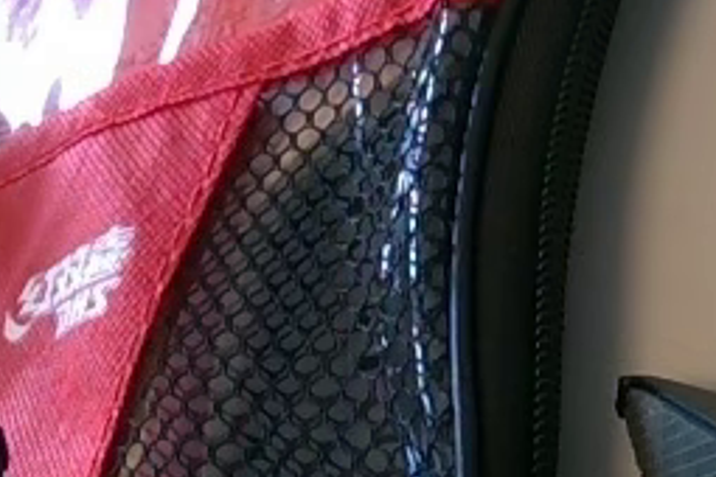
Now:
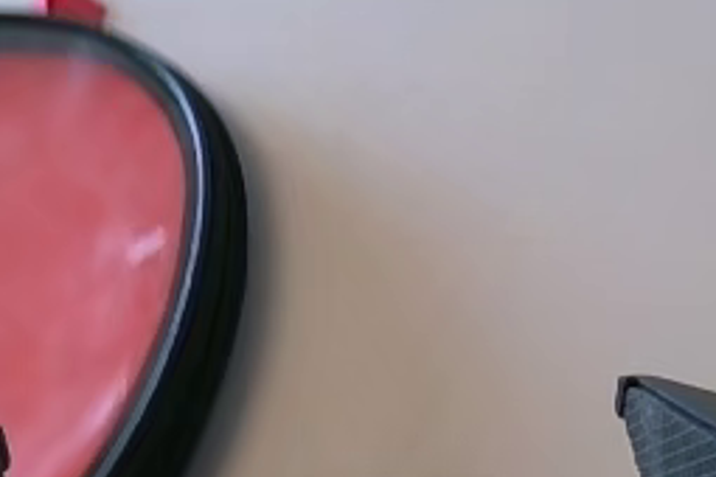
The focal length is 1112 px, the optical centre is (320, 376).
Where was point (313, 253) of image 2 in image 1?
out of view
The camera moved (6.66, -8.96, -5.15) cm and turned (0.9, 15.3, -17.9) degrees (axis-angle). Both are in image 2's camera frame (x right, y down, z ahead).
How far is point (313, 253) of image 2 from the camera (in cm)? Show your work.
Match in image 1: out of view, so can't triangulate
Depth ~ 23.3 cm
